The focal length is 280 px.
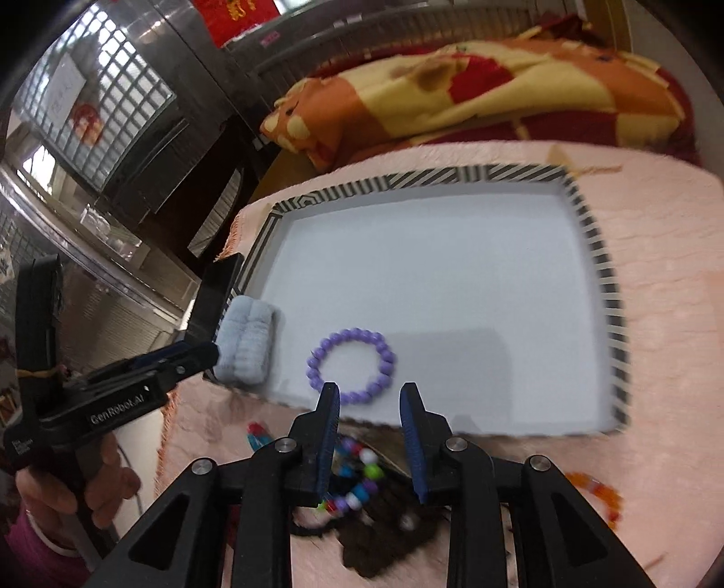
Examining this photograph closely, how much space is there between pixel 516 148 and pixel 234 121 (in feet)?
2.08

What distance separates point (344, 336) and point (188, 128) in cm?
76.1

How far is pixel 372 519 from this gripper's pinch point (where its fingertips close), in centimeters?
9.4

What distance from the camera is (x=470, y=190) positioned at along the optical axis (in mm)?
244

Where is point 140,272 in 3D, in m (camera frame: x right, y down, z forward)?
(-1.584, -0.335, 1.489)

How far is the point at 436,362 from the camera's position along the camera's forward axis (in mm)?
192

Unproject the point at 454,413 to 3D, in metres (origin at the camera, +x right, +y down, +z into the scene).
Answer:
(0.060, 0.062, 0.172)

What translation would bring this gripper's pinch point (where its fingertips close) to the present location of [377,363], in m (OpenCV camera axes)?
(0.009, -0.004, 0.079)

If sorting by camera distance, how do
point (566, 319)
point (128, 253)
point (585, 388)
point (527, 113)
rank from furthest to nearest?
1. point (128, 253)
2. point (527, 113)
3. point (566, 319)
4. point (585, 388)

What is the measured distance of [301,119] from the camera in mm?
273

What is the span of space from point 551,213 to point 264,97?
0.65m

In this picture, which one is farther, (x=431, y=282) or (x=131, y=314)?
(x=131, y=314)

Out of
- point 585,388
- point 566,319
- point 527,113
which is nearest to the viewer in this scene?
point 585,388

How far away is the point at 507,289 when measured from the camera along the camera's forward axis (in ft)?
0.64

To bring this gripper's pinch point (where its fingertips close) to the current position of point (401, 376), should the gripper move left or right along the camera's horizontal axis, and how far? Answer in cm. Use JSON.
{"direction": "right", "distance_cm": 2.5}

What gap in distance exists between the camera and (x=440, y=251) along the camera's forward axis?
233 millimetres

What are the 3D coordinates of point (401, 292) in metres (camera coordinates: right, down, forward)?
(0.030, -0.023, 0.229)

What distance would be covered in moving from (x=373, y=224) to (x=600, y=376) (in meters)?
0.25

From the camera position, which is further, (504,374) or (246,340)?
(246,340)

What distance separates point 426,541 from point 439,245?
22.9 centimetres

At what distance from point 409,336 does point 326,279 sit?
10.6cm

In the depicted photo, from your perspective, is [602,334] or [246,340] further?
[246,340]

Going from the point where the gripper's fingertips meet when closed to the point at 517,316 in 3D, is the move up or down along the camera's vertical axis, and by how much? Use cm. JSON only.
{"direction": "up", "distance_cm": 3.9}

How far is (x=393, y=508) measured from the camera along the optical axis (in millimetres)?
139

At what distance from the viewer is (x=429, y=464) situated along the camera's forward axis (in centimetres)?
7.2

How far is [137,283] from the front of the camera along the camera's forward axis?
57.71 inches

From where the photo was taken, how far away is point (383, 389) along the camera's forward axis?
197 mm
